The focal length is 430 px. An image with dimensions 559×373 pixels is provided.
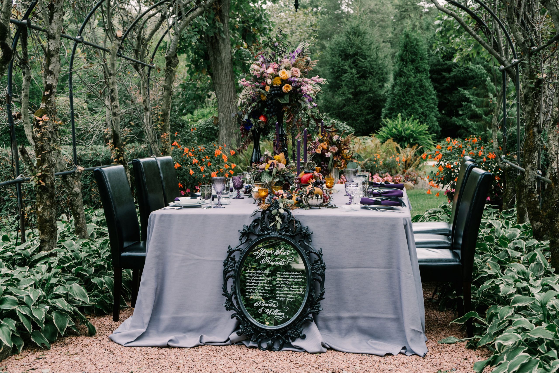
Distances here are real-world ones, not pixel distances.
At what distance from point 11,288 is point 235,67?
700 centimetres

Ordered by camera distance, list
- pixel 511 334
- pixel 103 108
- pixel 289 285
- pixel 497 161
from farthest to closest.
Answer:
1. pixel 103 108
2. pixel 497 161
3. pixel 289 285
4. pixel 511 334

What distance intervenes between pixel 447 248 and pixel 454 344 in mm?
721

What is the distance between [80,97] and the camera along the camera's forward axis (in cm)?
828

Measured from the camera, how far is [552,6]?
2.92 meters

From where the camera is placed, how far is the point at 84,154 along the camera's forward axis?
6.86 metres

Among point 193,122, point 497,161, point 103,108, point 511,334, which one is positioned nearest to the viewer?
point 511,334

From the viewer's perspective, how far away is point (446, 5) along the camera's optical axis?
7.57 m

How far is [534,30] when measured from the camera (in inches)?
157

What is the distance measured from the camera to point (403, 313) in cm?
258

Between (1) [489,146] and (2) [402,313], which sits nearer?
(2) [402,313]

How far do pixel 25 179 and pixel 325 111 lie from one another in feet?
42.7

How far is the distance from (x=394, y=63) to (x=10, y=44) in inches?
586

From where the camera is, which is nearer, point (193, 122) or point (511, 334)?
point (511, 334)

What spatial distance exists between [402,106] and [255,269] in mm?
12148

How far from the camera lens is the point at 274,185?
115 inches

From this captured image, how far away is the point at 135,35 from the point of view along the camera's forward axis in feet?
18.9

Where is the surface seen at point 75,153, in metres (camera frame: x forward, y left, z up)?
(4.21, 1.98, 0.32)

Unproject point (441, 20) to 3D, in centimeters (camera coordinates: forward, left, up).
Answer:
(780, -292, 298)

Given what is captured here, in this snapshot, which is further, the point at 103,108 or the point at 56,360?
the point at 103,108

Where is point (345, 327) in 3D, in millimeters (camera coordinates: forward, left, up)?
(2713, -416, -878)

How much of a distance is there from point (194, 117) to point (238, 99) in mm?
13451

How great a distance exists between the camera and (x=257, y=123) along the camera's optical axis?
10.8 feet
